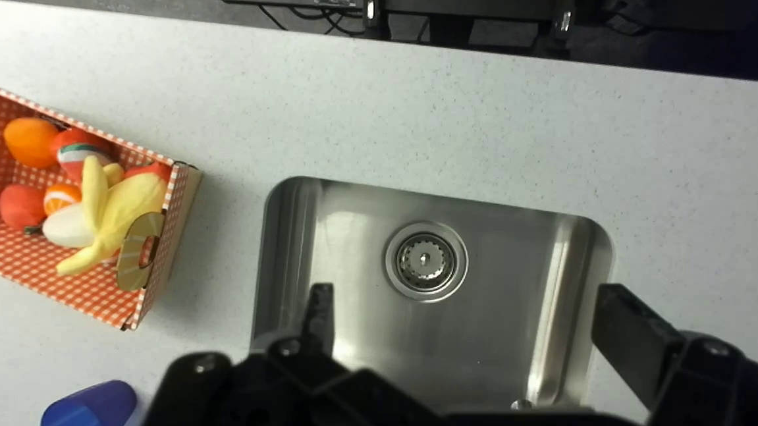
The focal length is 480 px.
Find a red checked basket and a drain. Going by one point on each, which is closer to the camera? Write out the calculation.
Red checked basket: at (22, 257), depth ≈ 52.1 cm
Drain: at (427, 251), depth ≈ 70.0 cm
Depths: 52.1 < 70.0
Answer: red checked basket
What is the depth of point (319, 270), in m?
0.706
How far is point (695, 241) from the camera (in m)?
0.495
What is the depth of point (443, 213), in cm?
68.0
